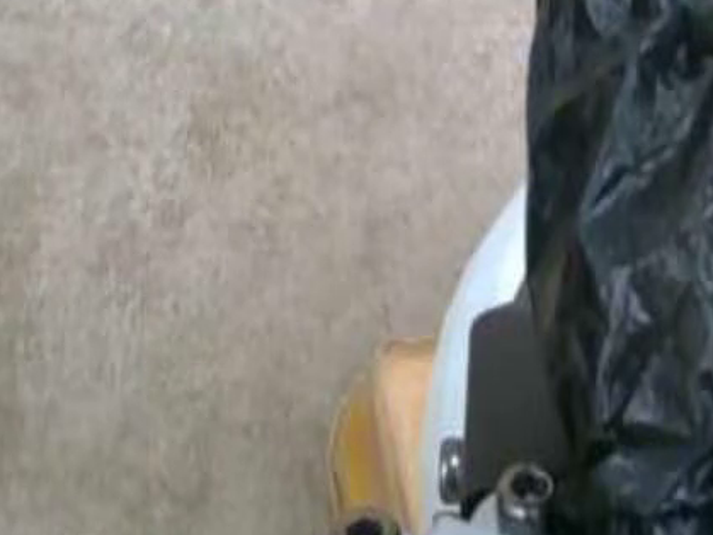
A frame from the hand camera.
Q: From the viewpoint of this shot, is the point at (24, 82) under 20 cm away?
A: no
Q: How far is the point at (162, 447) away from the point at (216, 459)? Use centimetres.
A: 2.8 cm
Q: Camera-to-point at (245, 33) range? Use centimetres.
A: 52.2 cm
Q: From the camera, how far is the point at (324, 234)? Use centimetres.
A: 50.2 cm
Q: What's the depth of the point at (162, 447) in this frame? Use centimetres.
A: 46.9 cm
